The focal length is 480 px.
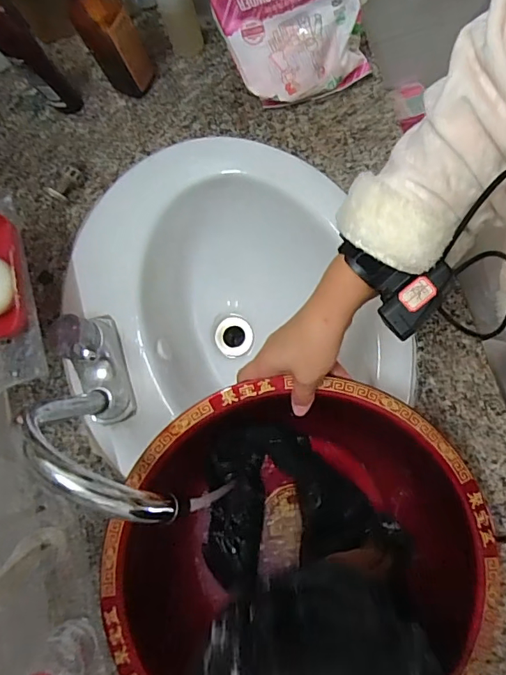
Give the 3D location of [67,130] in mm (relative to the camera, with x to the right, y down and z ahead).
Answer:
(-268, -305, 702)

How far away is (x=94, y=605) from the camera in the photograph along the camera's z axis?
0.532m

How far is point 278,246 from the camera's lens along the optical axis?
71.6 cm

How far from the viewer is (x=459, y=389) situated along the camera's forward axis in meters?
0.614

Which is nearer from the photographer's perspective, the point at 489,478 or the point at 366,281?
the point at 366,281

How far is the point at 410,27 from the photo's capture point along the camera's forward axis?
1.042m

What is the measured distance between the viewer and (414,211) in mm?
355

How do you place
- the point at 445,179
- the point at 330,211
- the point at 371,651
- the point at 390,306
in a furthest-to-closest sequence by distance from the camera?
1. the point at 330,211
2. the point at 390,306
3. the point at 445,179
4. the point at 371,651

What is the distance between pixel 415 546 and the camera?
0.569 meters

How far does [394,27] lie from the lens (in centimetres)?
102.7

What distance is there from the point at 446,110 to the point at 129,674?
1.877 feet

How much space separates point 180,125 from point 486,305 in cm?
51.1

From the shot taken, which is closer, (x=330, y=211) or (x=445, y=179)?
(x=445, y=179)

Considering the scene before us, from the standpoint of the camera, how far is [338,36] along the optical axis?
0.578 metres

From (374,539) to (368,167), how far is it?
47.6 cm

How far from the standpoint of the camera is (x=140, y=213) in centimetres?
68.3

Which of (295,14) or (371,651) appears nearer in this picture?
(371,651)

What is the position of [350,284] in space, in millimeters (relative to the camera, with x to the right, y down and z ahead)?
(84, -46, 402)

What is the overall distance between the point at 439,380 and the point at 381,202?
33.4 cm

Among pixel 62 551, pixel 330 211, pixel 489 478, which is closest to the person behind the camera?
pixel 62 551

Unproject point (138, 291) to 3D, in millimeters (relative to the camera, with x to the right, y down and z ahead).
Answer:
(-154, -67, 676)

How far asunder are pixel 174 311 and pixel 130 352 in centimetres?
14.1

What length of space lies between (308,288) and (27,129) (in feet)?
1.554
